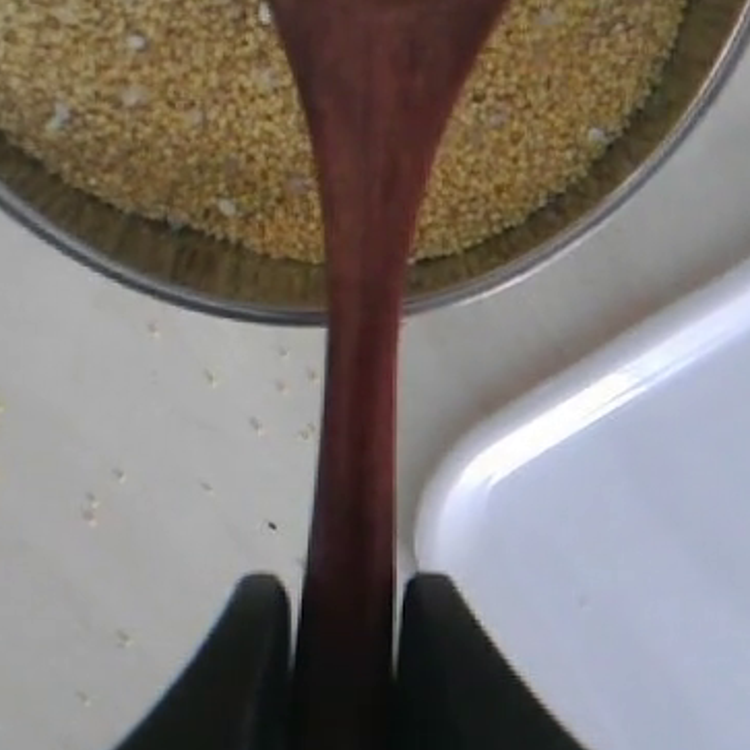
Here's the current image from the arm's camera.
1. I'm the arm. In my wrist camera, how far is the wooden spoon above or below where I'm pointing? Roughly is fine.
Up: 3 inches
2. from the fingertips, is the metal bowl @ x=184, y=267 under 6 inches away
Yes or no?
Yes
3. What is the forward (approach-axis) distance from the jaw tips to the white tray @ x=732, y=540? Roughly is fine.
About 5 inches
4. does the gripper need to shift left to line up with the white tray
Yes or no?
No
